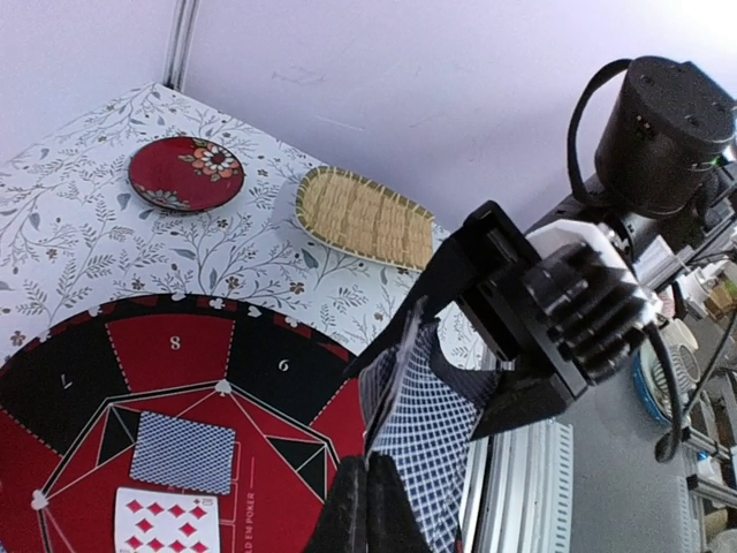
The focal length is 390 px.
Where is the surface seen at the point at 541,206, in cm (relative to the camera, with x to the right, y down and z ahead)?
(31.2, -11.5, 64.4)

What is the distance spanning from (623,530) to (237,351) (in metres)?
0.57

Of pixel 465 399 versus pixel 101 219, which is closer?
pixel 465 399

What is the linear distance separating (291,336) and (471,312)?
0.797 feet

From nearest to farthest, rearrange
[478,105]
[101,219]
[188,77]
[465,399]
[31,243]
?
1. [465,399]
2. [31,243]
3. [101,219]
4. [478,105]
5. [188,77]

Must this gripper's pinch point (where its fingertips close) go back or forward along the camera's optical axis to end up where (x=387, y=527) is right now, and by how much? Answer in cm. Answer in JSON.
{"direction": "back", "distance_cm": 3.3}

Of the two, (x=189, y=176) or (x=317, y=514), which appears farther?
(x=189, y=176)

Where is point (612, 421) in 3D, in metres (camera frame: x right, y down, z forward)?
(0.403, 0.244, 0.525)

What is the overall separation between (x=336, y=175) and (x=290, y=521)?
45.5 centimetres

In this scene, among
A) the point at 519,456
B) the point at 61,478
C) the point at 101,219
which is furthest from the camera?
the point at 519,456

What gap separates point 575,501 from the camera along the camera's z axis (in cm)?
40.1

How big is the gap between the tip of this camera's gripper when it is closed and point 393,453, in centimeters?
2.0

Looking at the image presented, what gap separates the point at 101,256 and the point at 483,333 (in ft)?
1.27

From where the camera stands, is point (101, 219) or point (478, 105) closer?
point (101, 219)

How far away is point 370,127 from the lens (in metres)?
0.64

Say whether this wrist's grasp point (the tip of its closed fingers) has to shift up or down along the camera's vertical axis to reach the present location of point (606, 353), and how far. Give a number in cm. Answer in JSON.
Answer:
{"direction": "up", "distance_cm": 3.1}

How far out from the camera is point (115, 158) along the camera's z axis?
0.45m

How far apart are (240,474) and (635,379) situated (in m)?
0.70

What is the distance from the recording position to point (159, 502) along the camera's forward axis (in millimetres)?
248

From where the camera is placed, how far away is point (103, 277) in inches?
13.79

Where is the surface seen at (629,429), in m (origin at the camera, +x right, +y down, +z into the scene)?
(0.449, 0.268, 0.529)

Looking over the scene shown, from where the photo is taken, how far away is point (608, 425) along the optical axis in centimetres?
51.5

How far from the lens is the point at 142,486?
0.25m

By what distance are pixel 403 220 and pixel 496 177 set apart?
0.636 feet

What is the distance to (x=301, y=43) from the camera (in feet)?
1.87

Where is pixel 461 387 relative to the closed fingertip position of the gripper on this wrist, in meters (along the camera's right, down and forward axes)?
(0.041, -0.002, 0.069)

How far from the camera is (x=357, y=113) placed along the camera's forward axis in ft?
2.07
